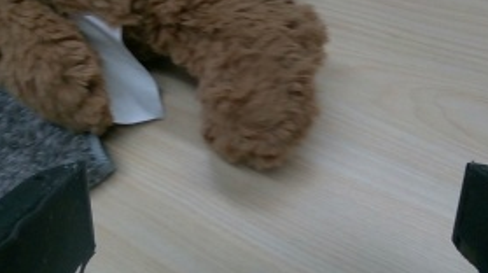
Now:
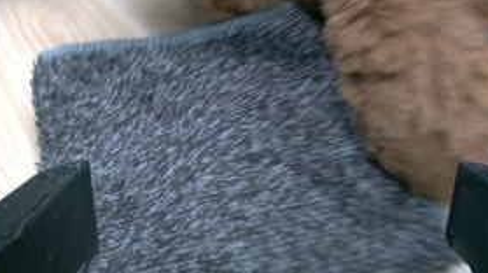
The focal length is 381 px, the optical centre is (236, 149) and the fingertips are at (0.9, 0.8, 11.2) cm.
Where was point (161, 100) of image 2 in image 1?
out of view
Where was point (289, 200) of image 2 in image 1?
out of view
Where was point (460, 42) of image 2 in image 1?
[25, 26]
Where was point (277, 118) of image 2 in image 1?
out of view
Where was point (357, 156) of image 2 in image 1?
[44, 123]
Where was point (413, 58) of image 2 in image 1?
out of view
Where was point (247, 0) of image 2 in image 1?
out of view
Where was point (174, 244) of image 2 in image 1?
out of view
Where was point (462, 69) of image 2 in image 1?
[33, 40]
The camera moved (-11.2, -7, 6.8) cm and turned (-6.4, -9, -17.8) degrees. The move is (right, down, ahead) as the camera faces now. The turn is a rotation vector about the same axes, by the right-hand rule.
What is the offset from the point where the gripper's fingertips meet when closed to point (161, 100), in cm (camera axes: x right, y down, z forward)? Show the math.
In image 1: out of view, so can't triangulate
Depth by eye ≈ 17.7 cm
Right of the camera = (x - centre x) × depth / focal length = (161 - 236) × 17.7 / 381 = -3.5 cm
Down from the camera = (y - centre y) × depth / focal length = (100 - 149) × 17.7 / 381 = -2.3 cm
Offset = (right, down, depth) - fingertips = (-3.5, -2.3, 17.7) - (0.9, 0.8, 11.2) = (-4.4, -3.1, 6.5) cm
Between the fingers? no
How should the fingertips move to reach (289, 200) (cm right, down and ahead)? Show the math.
In image 1: out of view, so can't triangulate
Depth by eye ≈ 15.0 cm
Right of the camera = (x - centre x) × depth / focal length = (289 - 236) × 15.0 / 381 = 2.1 cm
Down from the camera = (y - centre y) × depth / focal length = (200 - 149) × 15.0 / 381 = 2.0 cm
Offset = (right, down, depth) - fingertips = (2.1, 2.0, 15.0) - (0.9, 0.8, 11.2) = (1.2, 1.2, 3.8) cm
Between the fingers? no
